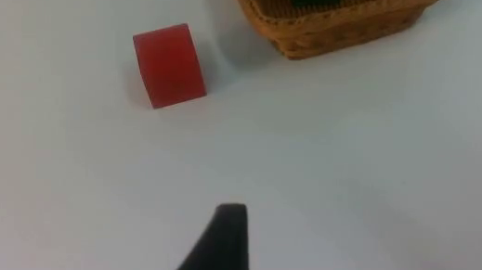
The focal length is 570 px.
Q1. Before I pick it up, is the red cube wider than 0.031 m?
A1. yes

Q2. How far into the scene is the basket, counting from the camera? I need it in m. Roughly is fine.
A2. Around 0.48 m.

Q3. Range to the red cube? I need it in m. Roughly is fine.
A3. Around 0.47 m.

